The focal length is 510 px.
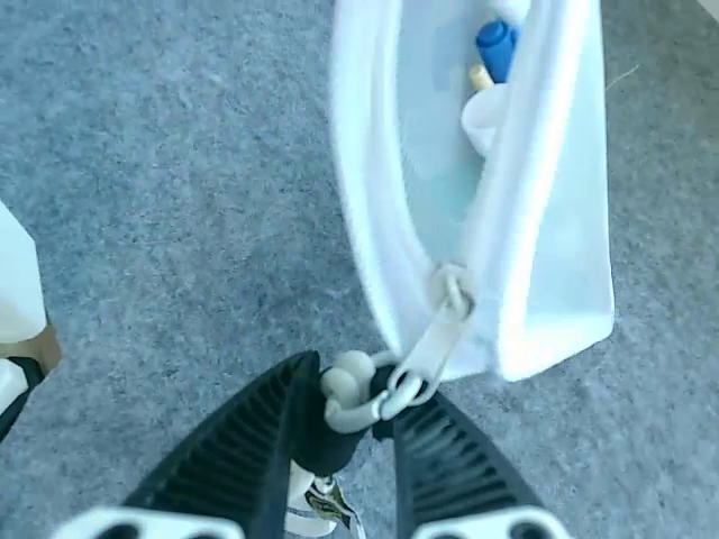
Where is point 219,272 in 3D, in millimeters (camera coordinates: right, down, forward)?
(-70, 1, 232)

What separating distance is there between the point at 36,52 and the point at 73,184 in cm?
8.7

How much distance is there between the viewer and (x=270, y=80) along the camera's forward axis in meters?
0.285

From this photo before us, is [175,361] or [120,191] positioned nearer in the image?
[175,361]

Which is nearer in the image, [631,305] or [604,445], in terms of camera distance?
[604,445]

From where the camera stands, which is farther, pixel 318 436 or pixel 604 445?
pixel 604 445

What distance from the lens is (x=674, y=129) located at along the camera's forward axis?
0.338 meters

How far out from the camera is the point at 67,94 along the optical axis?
0.838ft

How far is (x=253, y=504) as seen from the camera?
82mm

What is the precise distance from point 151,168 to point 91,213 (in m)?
0.035

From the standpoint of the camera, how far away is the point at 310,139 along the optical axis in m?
0.274

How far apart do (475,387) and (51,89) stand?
0.838ft

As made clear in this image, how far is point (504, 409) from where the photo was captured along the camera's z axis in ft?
0.756

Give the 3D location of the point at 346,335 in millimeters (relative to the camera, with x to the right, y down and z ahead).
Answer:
(-11, 30, 230)

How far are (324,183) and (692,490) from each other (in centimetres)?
22.8

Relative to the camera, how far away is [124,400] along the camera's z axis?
0.201 metres

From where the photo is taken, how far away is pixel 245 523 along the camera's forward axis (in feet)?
0.258

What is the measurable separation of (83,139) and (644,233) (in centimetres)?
30.3

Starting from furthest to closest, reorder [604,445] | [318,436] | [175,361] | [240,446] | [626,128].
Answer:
[626,128] > [604,445] > [175,361] > [318,436] > [240,446]

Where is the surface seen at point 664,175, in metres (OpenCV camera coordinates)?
(0.182, -0.059, 0.317)

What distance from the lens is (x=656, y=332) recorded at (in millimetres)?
266

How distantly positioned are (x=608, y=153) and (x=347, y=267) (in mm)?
188

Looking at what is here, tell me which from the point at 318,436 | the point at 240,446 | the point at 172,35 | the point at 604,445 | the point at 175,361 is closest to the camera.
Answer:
the point at 240,446
